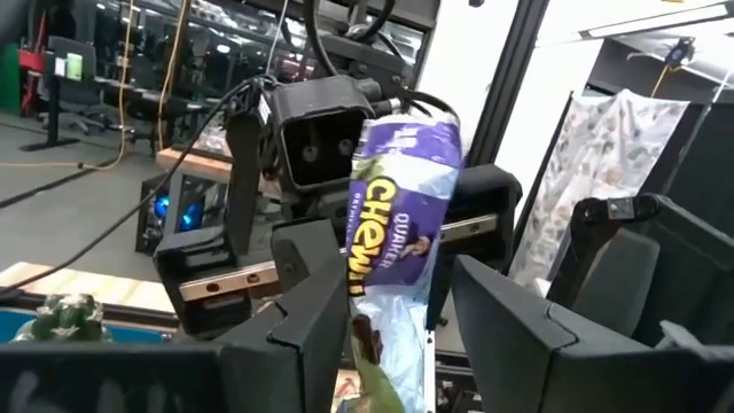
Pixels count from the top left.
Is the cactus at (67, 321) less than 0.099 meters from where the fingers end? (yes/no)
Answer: No.
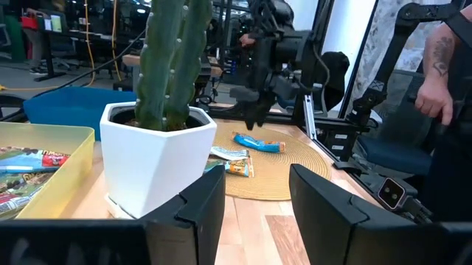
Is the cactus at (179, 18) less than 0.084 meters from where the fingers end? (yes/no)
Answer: No.
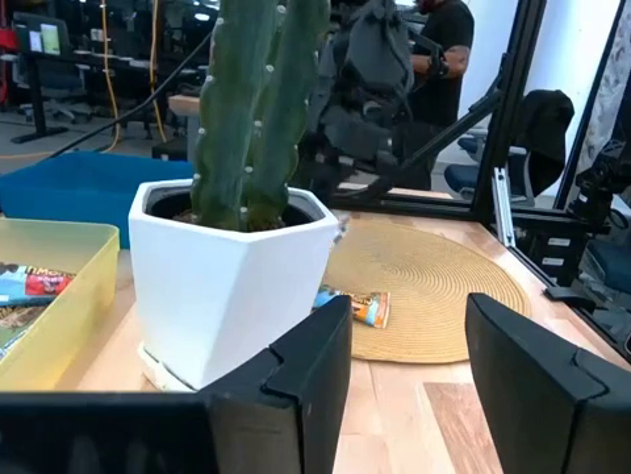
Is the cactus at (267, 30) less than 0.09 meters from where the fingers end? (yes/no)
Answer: No.
